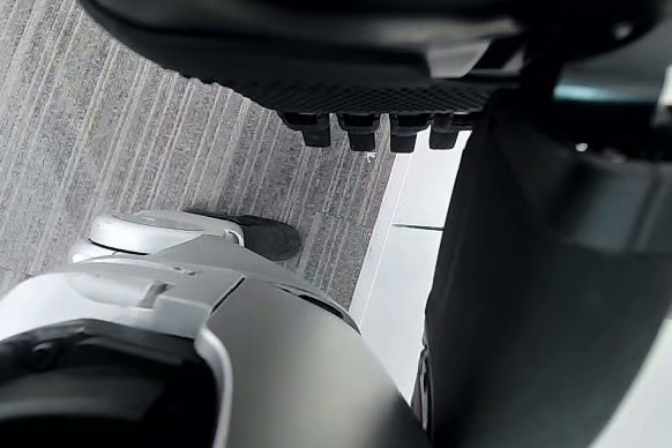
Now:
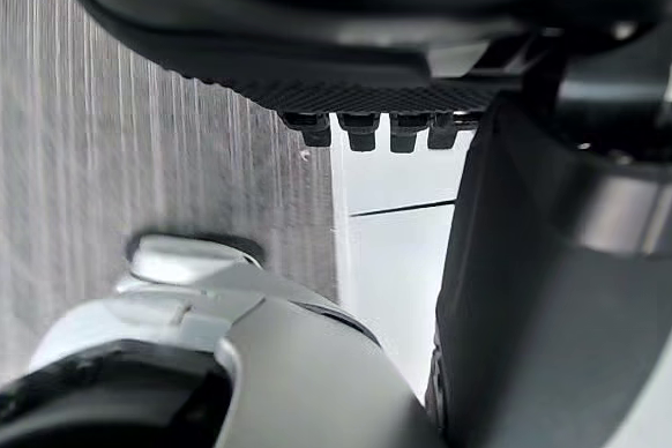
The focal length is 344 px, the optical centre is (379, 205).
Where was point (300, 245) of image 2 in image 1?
[336, 236]
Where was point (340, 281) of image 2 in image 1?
[359, 281]
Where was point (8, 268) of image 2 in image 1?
[78, 162]
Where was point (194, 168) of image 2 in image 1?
[270, 132]
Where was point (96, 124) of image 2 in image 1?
hidden
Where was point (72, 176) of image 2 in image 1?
[165, 102]
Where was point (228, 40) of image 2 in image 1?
on the gripper
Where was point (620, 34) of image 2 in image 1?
on the gripper
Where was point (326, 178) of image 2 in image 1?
[381, 183]
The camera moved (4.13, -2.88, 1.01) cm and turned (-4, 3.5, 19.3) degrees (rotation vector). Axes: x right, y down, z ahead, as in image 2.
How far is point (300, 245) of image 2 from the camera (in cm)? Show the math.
In image 1: (336, 236)
Lens distortion: small
Without the rotation = (336, 236) rotated by (4, -3.5, -19.3) degrees = (324, 229)
Parallax in x = 324 - 300 = 24 px
Pixels from centre = 324 - 379 = -55 px
Depth = (focal length × move right - pixels from centre × move ahead) / parallax = (344 × 4.13 - (-55) × 1.01) / 24 = (1420.72 - (-55.55)) / 24 = 1476.27 / 24 = 61.5 cm
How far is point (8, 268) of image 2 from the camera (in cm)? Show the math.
In image 1: (78, 162)
Lens distortion: too large to triangulate
Depth by eye ≈ 47.3 cm
